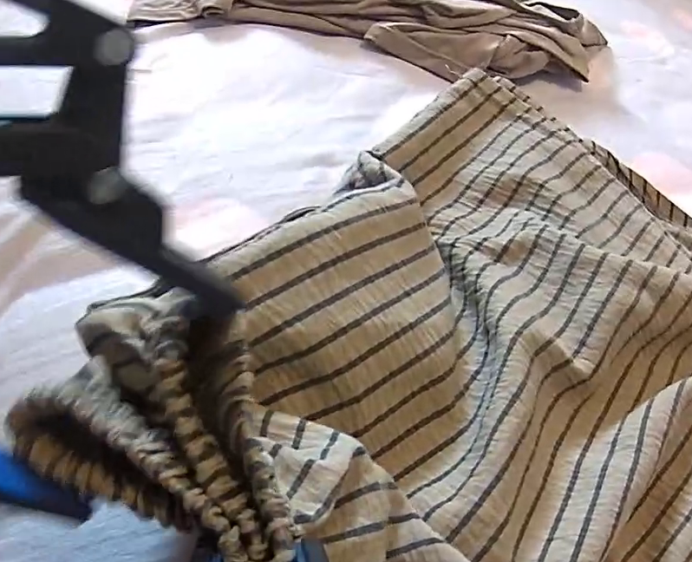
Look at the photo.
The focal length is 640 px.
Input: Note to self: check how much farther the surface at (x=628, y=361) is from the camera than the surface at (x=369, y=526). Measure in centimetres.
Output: Roughly 12.0 cm farther from the camera.
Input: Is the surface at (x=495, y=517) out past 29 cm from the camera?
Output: No
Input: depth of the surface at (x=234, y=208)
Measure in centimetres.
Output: 34.0 cm, roughly.
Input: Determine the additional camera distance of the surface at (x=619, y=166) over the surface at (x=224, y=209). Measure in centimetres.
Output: 6.9 cm more distance.
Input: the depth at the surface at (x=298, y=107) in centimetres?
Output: 40.8 cm from the camera.
